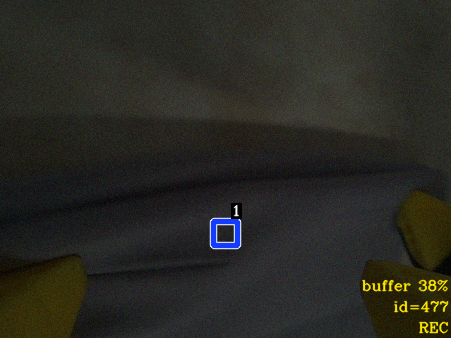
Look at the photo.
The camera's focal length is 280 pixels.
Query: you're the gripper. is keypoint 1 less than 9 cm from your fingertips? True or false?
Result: true
